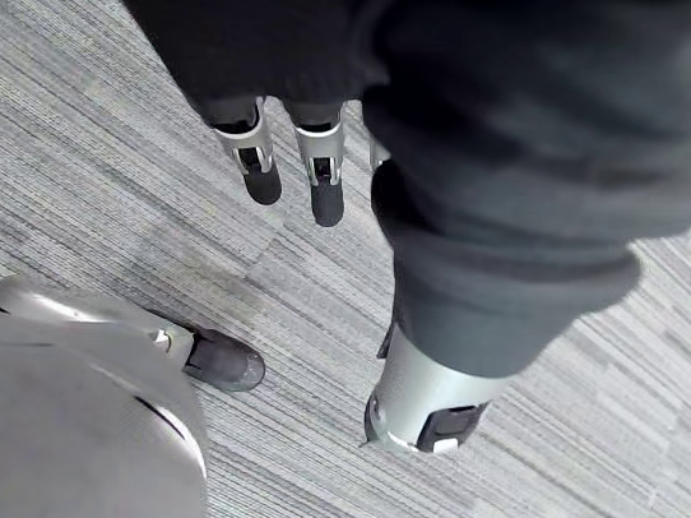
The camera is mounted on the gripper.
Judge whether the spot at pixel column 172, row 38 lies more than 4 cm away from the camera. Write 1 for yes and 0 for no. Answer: 1
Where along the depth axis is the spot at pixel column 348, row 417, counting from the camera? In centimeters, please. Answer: approx. 56.5 cm
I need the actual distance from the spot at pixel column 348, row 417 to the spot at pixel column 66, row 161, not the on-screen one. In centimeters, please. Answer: approx. 50.3 cm
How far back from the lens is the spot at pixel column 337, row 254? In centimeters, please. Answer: approx. 58.8 cm
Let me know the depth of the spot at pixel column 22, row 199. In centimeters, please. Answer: approx. 50.6 cm
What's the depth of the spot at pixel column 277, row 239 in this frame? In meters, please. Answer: approx. 0.569 m
